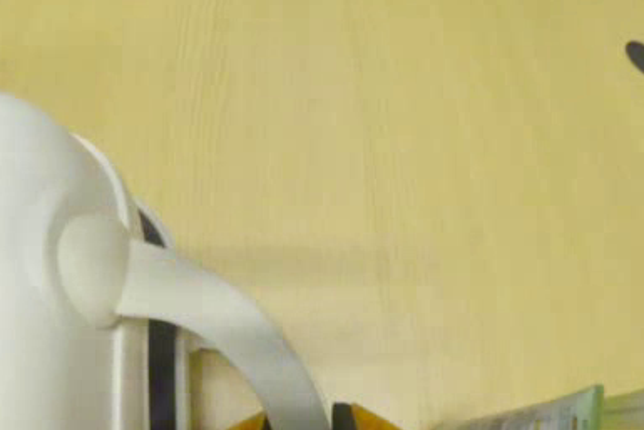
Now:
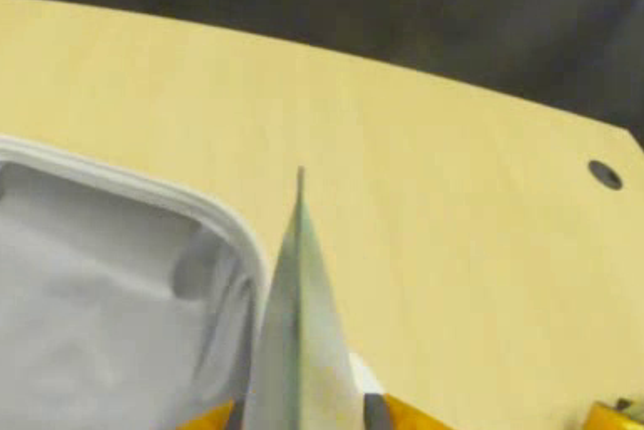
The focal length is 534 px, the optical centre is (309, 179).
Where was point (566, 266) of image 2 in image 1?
[589, 188]
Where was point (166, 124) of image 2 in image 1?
[125, 68]
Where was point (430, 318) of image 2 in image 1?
[419, 270]
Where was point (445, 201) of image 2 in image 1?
[448, 117]
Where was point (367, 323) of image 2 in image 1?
[345, 283]
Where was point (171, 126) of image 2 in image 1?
[131, 68]
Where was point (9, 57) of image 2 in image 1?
out of view
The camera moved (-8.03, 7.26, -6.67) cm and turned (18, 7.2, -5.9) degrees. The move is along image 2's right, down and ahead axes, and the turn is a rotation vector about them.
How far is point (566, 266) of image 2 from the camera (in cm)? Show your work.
Match in image 1: (589, 188)
Lens distortion: too large to triangulate
Estimated depth ~ 52.6 cm
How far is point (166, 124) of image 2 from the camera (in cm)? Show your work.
Match in image 1: (125, 68)
Lens distortion: too large to triangulate
Estimated depth ~ 53.0 cm
